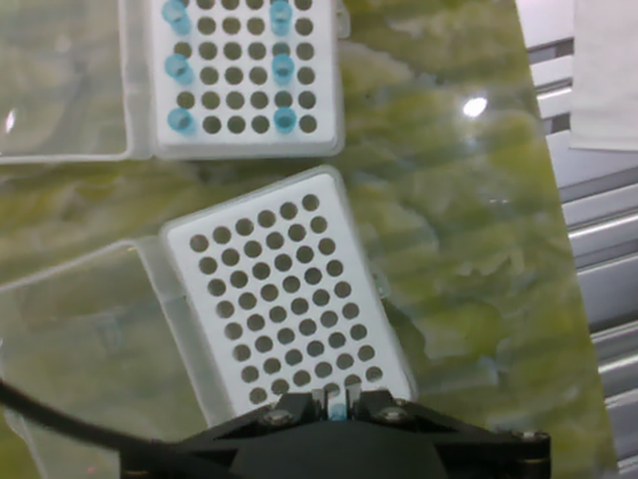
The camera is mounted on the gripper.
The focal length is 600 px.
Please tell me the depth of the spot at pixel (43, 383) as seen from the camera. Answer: Looks like 323 millimeters.
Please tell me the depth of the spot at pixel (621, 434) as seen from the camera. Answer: Looks like 345 millimeters.
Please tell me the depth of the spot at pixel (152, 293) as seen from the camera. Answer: Looks like 322 millimeters.
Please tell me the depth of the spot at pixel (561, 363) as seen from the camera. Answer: Looks like 339 millimeters.
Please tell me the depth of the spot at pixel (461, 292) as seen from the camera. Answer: Looks like 332 millimeters.
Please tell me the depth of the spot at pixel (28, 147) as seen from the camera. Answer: Looks like 313 millimeters.
